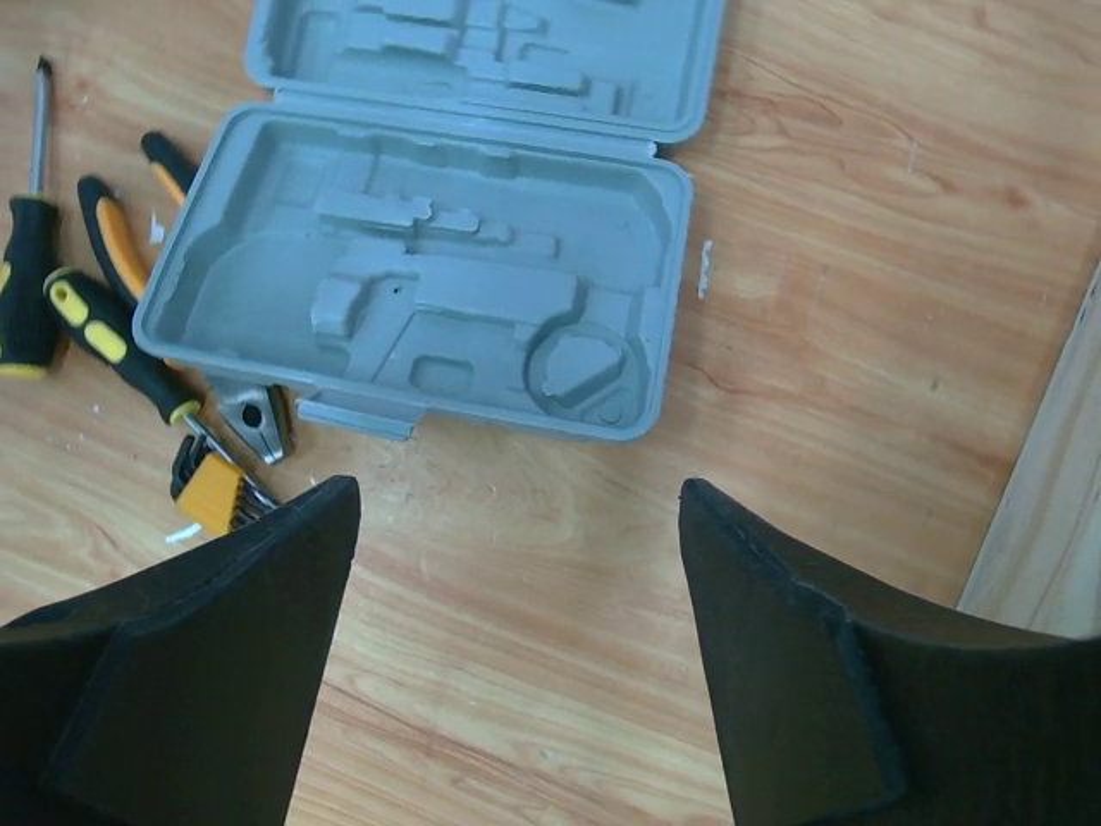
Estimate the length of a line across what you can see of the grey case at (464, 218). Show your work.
Real size ≈ 20.3 cm
Edge pixels: (180, 216), (688, 220)
Size in pixels = √((688 − 180)² + (220 − 216)²) = 508 px
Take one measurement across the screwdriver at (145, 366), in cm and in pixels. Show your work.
Real size ≈ 9.8 cm
Edge pixels: (53, 274), (216, 437)
Size in pixels = √((216 − 53)² + (437 − 274)²) = 231 px
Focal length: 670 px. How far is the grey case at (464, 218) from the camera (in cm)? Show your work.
Depth = focal length × real size / size in pixels = 670 × 20.3 / 508 = 26.8 cm
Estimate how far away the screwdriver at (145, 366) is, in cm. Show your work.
Depth = focal length × real size / size in pixels = 670 × 9.8 / 231 = 28.4 cm
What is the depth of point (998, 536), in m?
0.263
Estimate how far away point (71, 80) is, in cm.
32.1
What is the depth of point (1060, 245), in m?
0.280
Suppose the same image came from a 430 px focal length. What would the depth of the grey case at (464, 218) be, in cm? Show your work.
Depth = focal length × real size / size in pixels = 430 × 20.3 / 508 = 17.2 cm
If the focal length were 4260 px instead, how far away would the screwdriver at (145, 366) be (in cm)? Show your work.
Depth = focal length × real size / size in pixels = 4260 × 9.8 / 231 = 180.7 cm
